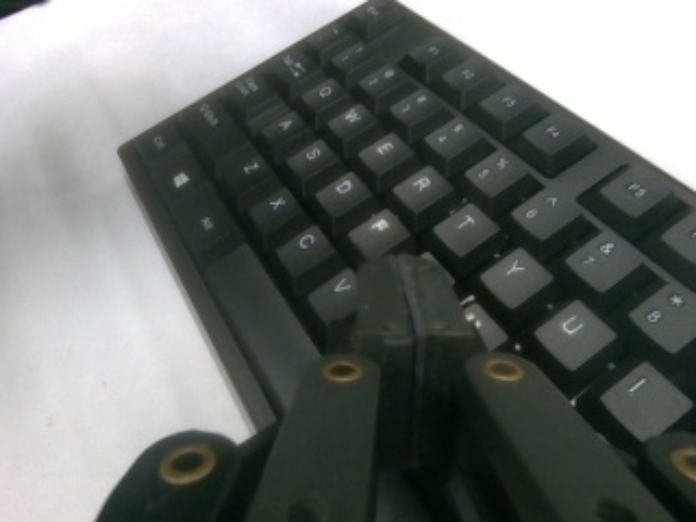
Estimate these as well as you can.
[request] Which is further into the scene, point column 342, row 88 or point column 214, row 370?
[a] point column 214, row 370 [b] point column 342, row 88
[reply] [b] point column 342, row 88
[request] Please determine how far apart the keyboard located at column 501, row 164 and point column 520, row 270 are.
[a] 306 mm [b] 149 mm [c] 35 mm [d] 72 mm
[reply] [c] 35 mm
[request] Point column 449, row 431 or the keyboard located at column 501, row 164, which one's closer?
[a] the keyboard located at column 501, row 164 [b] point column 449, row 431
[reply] [b] point column 449, row 431
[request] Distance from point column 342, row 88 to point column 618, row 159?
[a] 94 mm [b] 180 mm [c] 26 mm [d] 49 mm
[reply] [a] 94 mm
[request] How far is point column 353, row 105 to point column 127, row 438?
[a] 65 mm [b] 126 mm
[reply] [b] 126 mm
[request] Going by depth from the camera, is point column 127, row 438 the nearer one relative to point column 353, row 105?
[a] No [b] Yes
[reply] [b] Yes
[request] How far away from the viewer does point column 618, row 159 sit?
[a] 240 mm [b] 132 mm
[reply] [b] 132 mm
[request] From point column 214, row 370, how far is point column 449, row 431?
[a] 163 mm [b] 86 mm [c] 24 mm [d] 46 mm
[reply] [b] 86 mm
